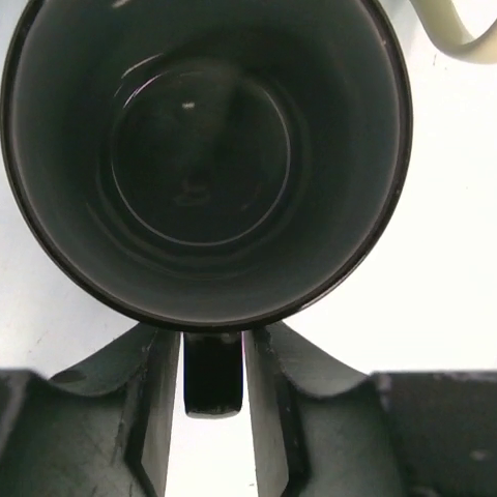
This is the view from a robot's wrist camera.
* **the black mug located at (202,166) distance from fingertips:** 48 mm
